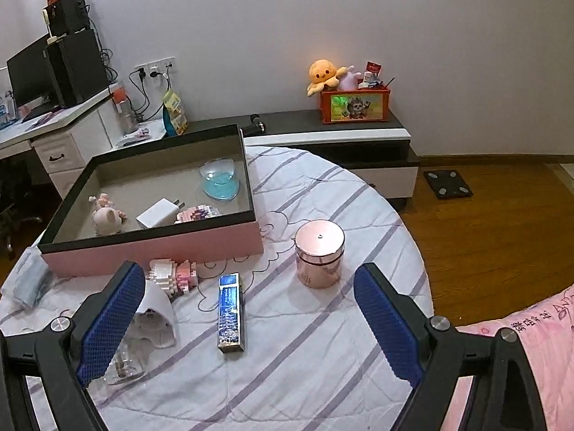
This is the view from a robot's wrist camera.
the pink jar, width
0.04 m

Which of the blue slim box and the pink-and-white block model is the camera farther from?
The pink-and-white block model

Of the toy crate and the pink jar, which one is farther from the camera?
The toy crate

